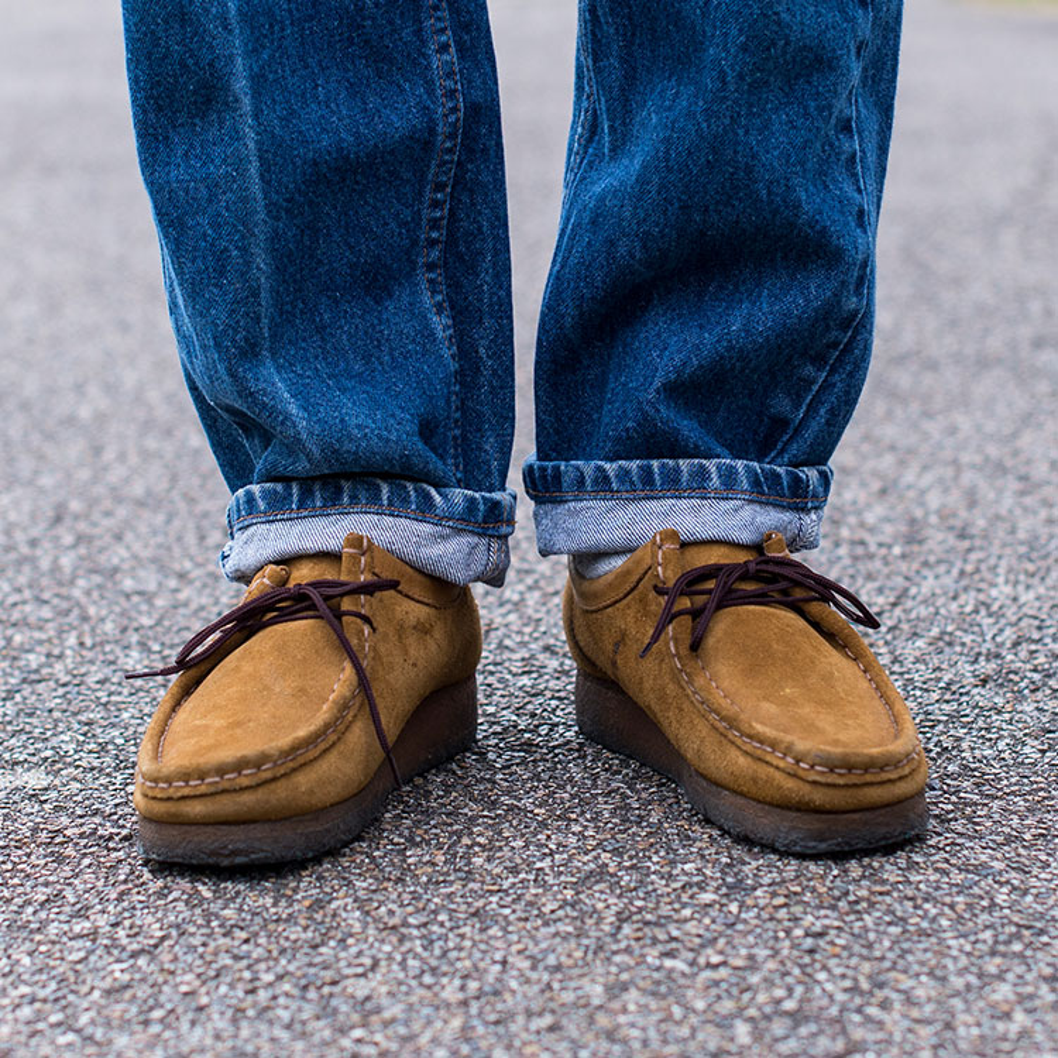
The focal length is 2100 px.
Measure longest side of the rolled-up jeans cuff @ (672, 504). Measure in meters.
0.19 meters
What distance separates the rolled-up jeans cuff @ (672, 504) from the camera, in meters?
1.39 meters
